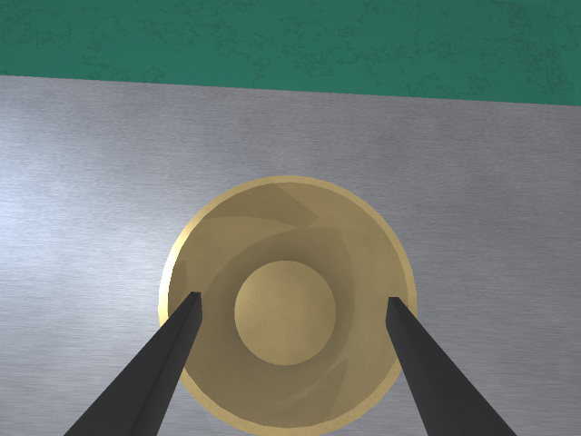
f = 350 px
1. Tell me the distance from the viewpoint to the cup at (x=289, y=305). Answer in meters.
About 0.193 m.
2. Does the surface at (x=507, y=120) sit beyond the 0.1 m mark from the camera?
yes
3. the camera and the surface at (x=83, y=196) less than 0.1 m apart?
no
